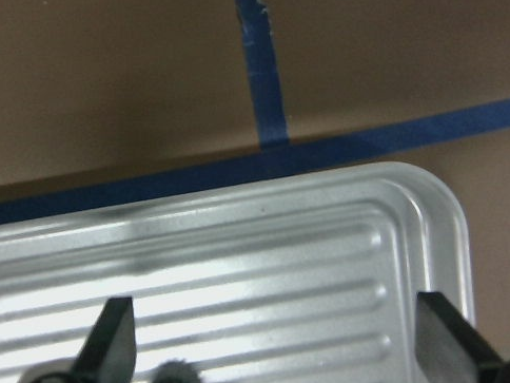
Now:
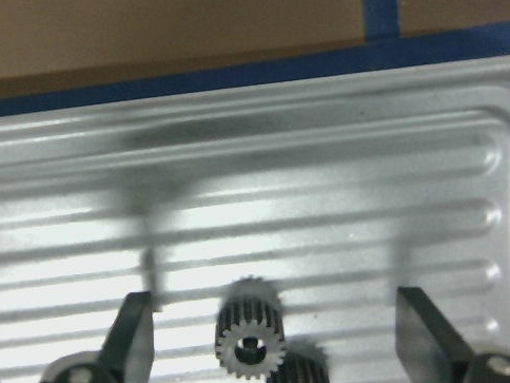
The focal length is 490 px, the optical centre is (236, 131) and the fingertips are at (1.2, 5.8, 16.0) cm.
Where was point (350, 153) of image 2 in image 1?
[254, 245]
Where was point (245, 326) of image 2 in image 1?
out of view
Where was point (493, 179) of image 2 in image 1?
[378, 261]
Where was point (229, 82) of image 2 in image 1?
[153, 190]
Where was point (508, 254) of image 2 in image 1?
[397, 325]
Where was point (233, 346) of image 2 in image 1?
out of view
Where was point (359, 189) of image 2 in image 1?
[264, 276]
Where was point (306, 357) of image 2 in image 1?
out of view
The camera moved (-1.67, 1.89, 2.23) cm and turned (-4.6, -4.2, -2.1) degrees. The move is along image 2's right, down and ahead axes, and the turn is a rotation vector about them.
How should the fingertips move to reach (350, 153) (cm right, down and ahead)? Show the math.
In image 1: (254, 245)
Lens distortion: small
With the camera's turn undone = (254, 245) rotated by (4.6, 4.2, 2.1) degrees = (286, 206)
Disparity in x = 286 − 350 = -64 px
Pixels from centre = 286 − 236 = 50 px
Depth = (focal length × move right − pixels from centre × move ahead) ÷ disparity = (490 × (-1.67) − 50 × 2.23) ÷ (-64) = (-818.3 − 111.5) ÷ (-64) = -929.8 ÷ (-64) = 14.5 cm
Right of the camera = (x − centre x) × depth ÷ focal length = (350 − 236) × 14.5 ÷ 490 = 3.4 cm
Down from the camera = (y − centre y) × depth ÷ focal length = (153 − 131) × 14.5 ÷ 490 = 0.7 cm
Offset = (right, down, depth) − fingertips = (3.4, 0.7, 14.5) − (1.2, 5.8, 16.0) = (2.2, -5.1, -1.5) cm
Between the fingers? no
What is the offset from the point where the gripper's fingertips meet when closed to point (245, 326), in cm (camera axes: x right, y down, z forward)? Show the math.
In image 1: out of view, so can't triangulate
Estimated depth ≈ 14.4 cm
Right of the camera = (x − centre x) × depth ÷ focal length = (245 − 236) × 14.4 ÷ 490 = 0.3 cm
Down from the camera = (y − centre y) × depth ÷ focal length = (326 − 131) × 14.4 ÷ 490 = 5.7 cm
Offset = (right, down, depth) − fingertips = (0.3, 5.7, 14.4) − (1.2, 5.8, 16.0) = (-0.9, -0.1, -1.6) cm
Between the fingers? yes
